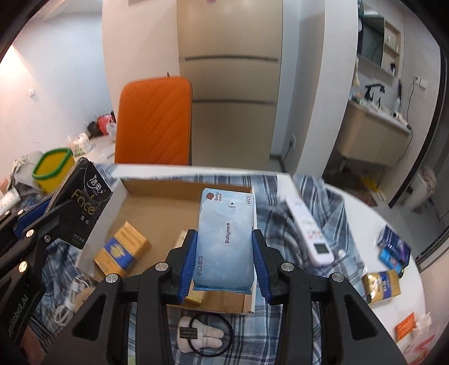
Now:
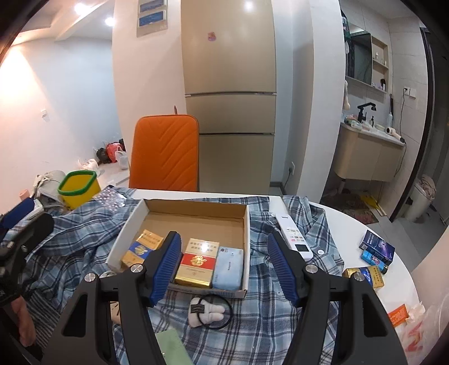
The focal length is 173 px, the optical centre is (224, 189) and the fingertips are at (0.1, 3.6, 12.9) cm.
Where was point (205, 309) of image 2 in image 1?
[199, 333]
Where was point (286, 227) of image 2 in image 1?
[301, 218]
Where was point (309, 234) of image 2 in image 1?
[327, 228]
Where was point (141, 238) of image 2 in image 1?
[120, 233]
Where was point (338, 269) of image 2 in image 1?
[358, 275]
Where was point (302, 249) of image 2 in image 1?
[321, 249]
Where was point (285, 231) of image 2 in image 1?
[300, 223]
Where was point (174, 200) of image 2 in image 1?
[159, 180]
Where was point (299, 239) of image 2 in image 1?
[316, 235]
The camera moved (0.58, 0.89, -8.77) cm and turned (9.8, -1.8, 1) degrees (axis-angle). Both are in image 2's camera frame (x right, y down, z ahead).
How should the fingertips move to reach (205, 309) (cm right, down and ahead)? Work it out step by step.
Same point in image 1: (199, 333)
Lens distortion: too large to triangulate
Depth by eye ≈ 19.3 cm
Right of the camera ≈ -2.5 cm
Down from the camera ≈ 16.3 cm
Offset = (right, down, depth) - fingertips = (-2.5, 16.3, 19.3) - (0.1, 3.6, 12.9) = (-2.6, 12.7, 6.4) cm
Between the fingers? no
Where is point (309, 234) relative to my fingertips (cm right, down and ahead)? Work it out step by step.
Same point in image 1: (327, 228)
Lens distortion: too large to triangulate
Depth by eye ≈ 31.2 cm
Right of the camera ≈ 17.3 cm
Down from the camera ≈ 9.2 cm
Offset = (right, down, depth) - fingertips = (17.3, 9.2, 31.2) - (0.1, 3.6, 12.9) = (17.2, 5.6, 18.3) cm
Between the fingers? no
